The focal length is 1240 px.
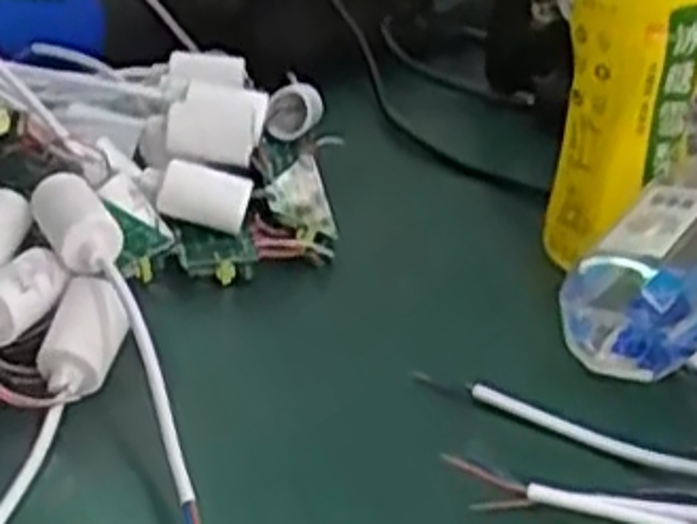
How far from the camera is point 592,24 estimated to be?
1.816ft

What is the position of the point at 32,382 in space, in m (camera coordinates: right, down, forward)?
(-0.124, 0.048, 0.482)

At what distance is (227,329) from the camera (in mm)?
561

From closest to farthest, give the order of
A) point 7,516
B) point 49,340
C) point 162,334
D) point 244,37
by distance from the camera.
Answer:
1. point 7,516
2. point 49,340
3. point 162,334
4. point 244,37

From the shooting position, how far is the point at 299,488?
449 millimetres

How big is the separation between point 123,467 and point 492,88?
18.83 inches

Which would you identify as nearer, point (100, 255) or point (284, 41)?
point (100, 255)

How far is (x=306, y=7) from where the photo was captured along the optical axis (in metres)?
0.914

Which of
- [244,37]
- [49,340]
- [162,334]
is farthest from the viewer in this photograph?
[244,37]

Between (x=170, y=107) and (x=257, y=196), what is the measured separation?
0.061 metres

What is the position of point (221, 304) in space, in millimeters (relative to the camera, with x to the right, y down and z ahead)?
(-59, 20, 576)

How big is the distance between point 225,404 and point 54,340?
0.241 ft

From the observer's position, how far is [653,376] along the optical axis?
0.512 meters

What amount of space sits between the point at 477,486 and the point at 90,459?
0.465ft

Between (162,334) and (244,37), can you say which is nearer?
(162,334)

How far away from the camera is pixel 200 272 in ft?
1.906

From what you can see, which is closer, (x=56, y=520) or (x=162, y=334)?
(x=56, y=520)

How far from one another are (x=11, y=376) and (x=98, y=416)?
4.0cm

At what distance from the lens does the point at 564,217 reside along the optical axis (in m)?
0.600

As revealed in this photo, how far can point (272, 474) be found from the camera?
456 mm

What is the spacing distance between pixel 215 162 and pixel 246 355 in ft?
0.357

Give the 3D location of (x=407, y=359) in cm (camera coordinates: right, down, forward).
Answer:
(2.5, 4.1, 52.8)

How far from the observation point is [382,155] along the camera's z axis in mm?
739
